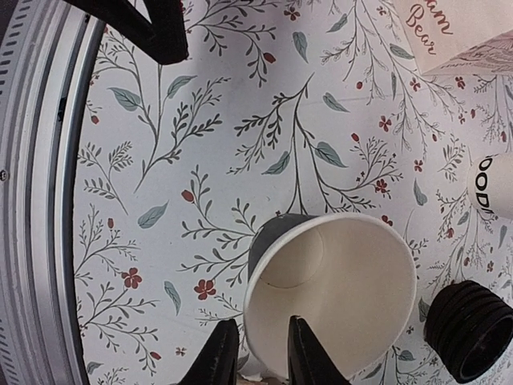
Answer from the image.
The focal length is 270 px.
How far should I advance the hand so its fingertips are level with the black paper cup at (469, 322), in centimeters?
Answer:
5 cm
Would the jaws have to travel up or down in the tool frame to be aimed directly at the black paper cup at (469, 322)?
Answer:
Down
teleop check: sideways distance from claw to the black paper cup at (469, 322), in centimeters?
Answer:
Right: 19 cm
